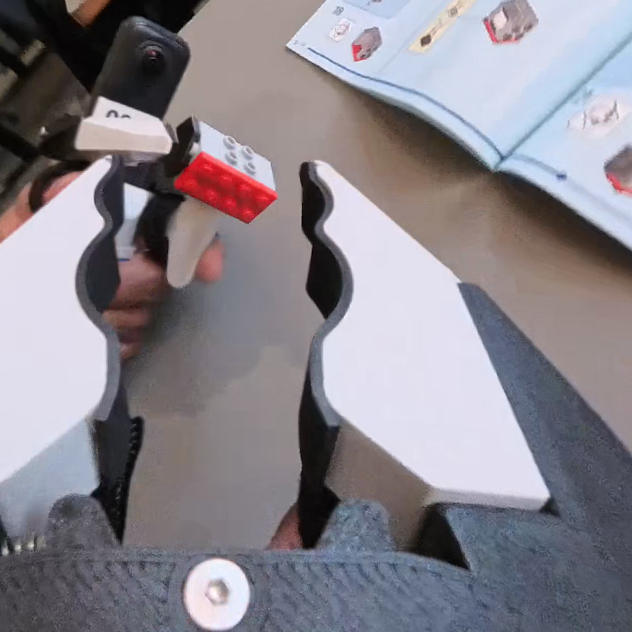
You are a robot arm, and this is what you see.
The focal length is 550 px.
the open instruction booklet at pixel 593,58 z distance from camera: 23.1 cm
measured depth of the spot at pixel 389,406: 7.9 cm
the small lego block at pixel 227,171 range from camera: 17.1 cm
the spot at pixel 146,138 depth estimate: 17.8 cm
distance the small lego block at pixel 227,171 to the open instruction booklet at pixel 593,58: 16.3 cm
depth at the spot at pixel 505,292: 22.8 cm
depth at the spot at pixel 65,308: 8.2 cm
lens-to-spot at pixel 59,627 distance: 5.0 cm
